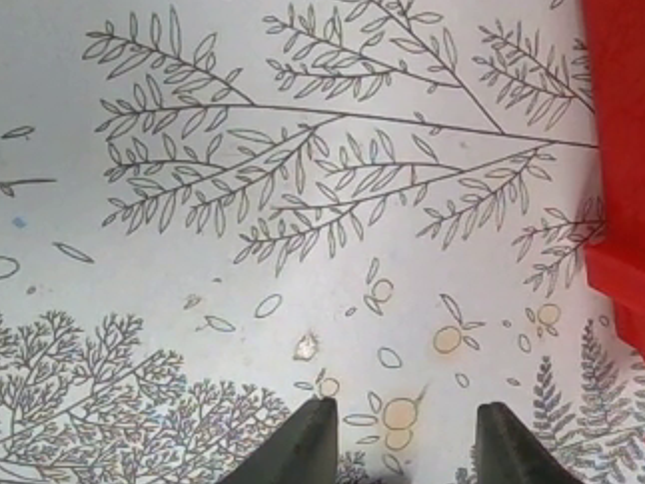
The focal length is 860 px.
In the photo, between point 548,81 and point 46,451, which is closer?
point 46,451

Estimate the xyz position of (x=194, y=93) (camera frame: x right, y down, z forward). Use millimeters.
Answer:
(-26, -31, 186)

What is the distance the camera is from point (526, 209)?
22.8cm

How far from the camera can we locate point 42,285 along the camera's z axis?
0.186 m

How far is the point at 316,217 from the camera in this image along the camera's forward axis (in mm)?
205

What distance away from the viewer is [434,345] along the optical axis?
23.0cm

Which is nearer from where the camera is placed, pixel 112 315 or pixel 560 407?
pixel 112 315

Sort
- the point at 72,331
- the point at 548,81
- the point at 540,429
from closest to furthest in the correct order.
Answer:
the point at 72,331 → the point at 548,81 → the point at 540,429

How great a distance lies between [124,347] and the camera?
0.644 feet

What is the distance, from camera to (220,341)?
205mm

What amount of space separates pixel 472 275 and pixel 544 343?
1.44 inches

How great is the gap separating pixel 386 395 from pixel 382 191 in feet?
0.186

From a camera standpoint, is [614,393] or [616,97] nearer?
[616,97]

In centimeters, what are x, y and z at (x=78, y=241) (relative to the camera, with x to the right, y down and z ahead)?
(-5.0, 0.0, 18.6)

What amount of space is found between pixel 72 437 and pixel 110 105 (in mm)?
75

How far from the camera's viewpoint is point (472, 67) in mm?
210

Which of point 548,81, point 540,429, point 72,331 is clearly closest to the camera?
point 72,331

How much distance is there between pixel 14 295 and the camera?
0.184 metres

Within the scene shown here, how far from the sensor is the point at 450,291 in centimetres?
22.7

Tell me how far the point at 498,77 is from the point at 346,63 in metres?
0.041

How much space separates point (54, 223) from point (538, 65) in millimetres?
121

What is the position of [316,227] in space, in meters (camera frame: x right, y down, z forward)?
(-0.001, -0.003, 0.206)

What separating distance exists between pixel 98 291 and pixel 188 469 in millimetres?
52
